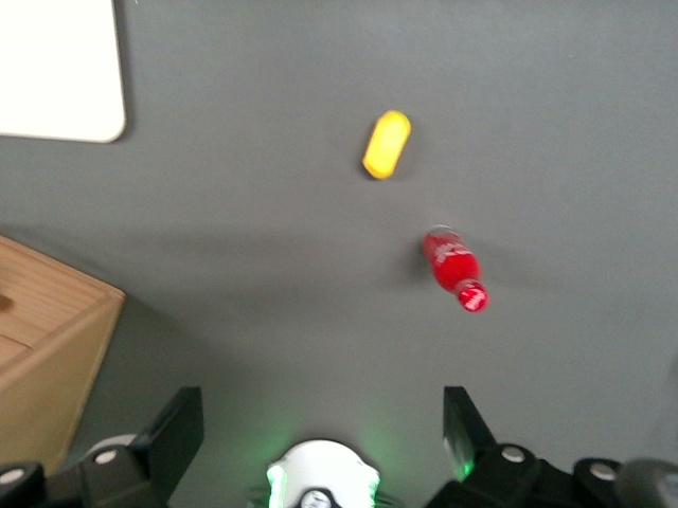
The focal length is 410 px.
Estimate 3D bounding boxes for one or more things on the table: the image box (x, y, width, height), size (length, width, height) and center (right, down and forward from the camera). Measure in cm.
- red soda bottle: [423, 225, 66, 87]; [4.7, 3.8, 18.6]; [13.1, 0.8, 48.1] cm

